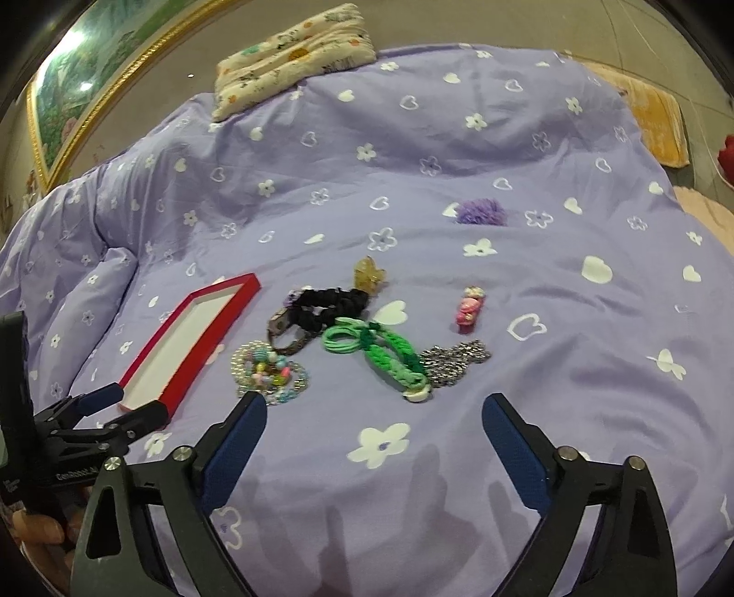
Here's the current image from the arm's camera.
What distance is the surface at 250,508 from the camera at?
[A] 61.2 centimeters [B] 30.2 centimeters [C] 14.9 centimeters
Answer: C
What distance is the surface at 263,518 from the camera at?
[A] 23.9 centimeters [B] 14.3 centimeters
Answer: B
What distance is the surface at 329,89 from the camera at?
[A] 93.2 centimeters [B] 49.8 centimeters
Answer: B
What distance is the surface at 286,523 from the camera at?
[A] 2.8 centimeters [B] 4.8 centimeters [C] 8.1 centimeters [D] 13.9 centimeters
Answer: D
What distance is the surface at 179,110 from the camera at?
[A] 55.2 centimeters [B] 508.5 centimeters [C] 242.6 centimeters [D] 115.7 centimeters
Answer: A
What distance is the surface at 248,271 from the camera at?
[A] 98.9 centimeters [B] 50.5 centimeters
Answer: B
